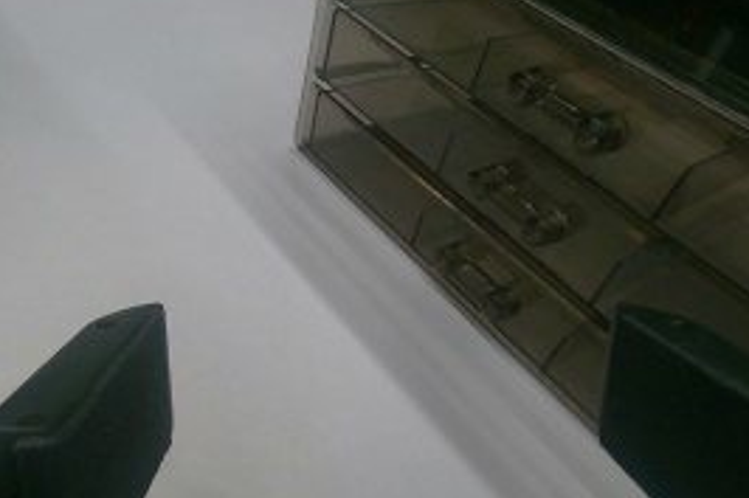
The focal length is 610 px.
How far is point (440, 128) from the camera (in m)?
0.213
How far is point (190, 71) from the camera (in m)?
0.322
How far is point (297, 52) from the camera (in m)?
0.359
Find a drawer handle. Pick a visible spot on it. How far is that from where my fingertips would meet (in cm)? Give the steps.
Where the fingertips would meet: pixel (368, 336), depth ≈ 11.2 cm
Drawer handle: pixel (601, 128), depth ≈ 16.3 cm
Ahead = object depth - fingertip depth = 16.3 - 11.2 = 5.1 cm
Right of the fingertips ≈ 6.6 cm
Down from the fingertips ≈ -5.3 cm
Distance = sqrt(ahead^2 + right^2 + down^2) = sqrt(5.1^2 + 6.6^2 + (-5.3)^2) = 9.9 cm
